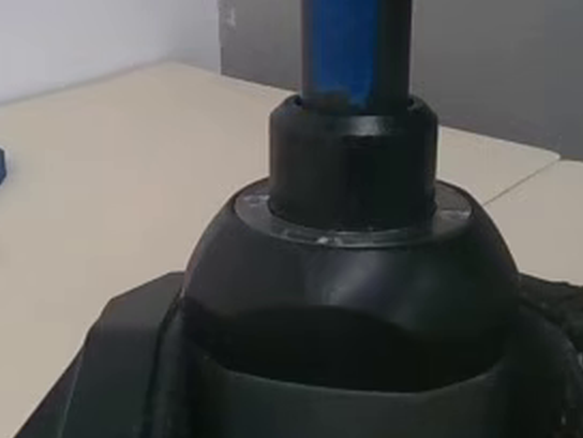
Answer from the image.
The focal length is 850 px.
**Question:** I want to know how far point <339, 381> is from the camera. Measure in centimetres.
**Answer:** 7.5

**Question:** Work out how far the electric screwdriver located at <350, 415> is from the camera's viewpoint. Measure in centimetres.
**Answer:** 7.5

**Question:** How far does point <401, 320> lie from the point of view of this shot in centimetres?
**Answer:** 7.3

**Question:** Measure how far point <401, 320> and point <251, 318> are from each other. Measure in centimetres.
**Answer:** 1.3

